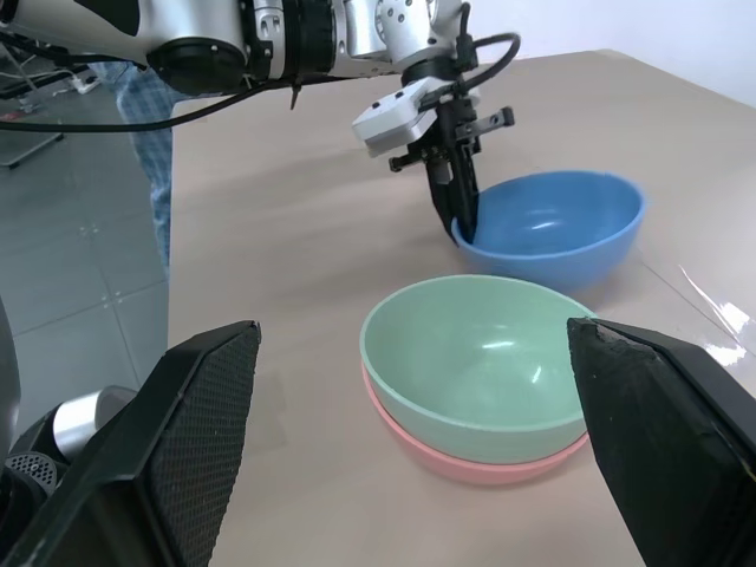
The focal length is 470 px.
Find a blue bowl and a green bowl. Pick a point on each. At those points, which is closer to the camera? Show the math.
Blue bowl: at (558, 229), depth ~ 39.6 cm
Green bowl: at (466, 353), depth ~ 30.3 cm
Comparison: 30.3 < 39.6
Answer: green bowl
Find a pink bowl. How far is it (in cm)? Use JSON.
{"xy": [474, 473], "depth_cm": 22.3}
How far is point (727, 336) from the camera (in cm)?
34.0
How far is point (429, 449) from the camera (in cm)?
22.3
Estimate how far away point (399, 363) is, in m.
0.28
